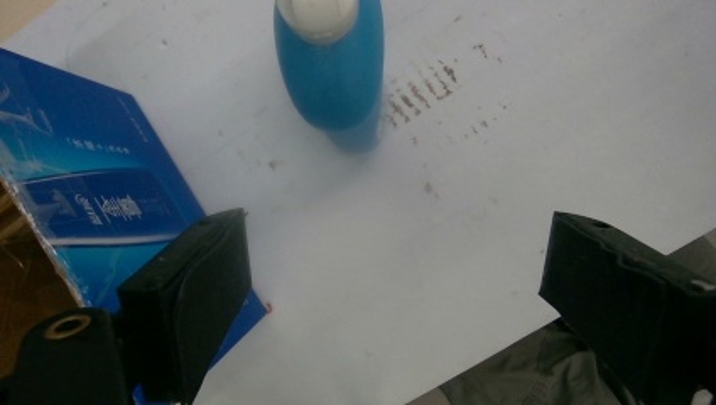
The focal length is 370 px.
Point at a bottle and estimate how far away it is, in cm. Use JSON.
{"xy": [331, 64], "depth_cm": 16.1}
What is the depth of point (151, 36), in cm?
34.4
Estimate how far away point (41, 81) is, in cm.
24.5
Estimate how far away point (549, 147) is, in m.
0.322
